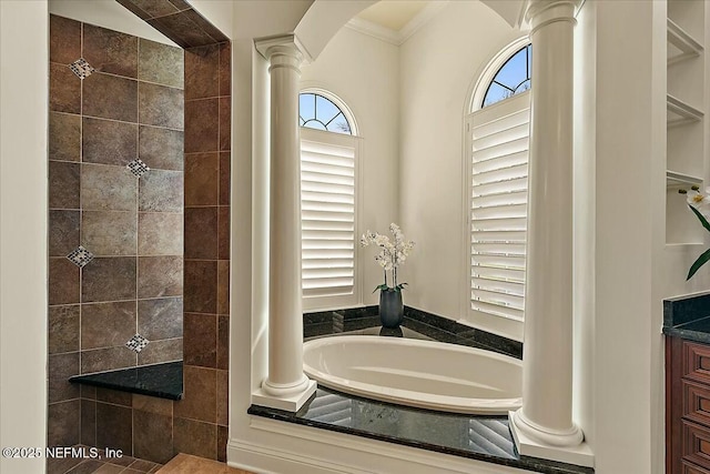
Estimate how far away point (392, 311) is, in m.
2.721
